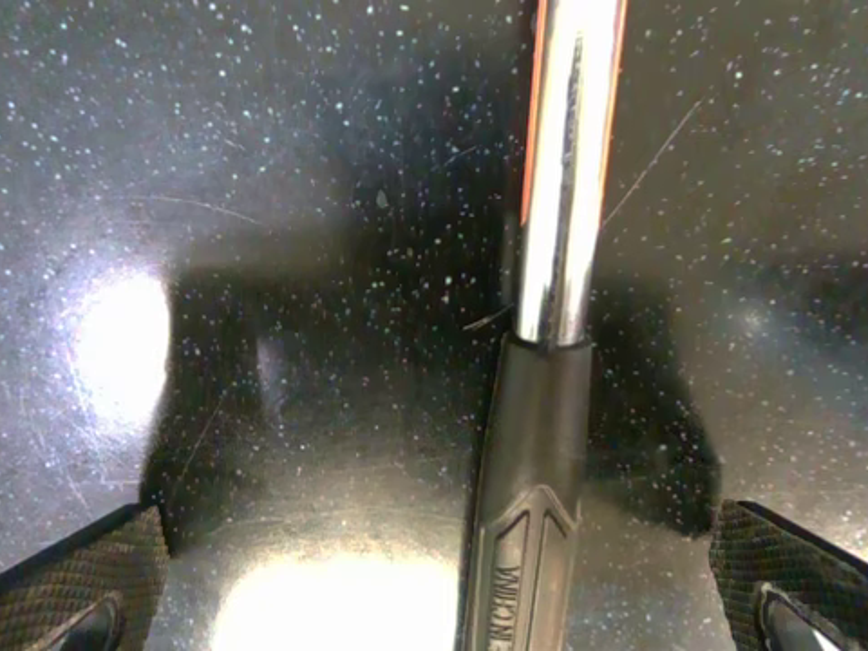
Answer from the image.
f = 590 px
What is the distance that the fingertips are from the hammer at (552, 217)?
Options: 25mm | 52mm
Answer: 52mm
